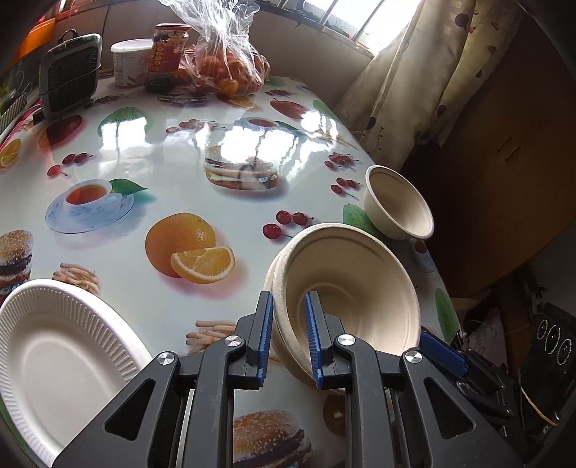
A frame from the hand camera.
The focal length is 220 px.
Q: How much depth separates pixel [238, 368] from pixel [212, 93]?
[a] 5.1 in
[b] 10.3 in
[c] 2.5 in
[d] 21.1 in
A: [b] 10.3 in
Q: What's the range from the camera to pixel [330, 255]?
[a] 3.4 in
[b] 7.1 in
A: [b] 7.1 in
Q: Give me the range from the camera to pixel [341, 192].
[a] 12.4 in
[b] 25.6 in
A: [a] 12.4 in
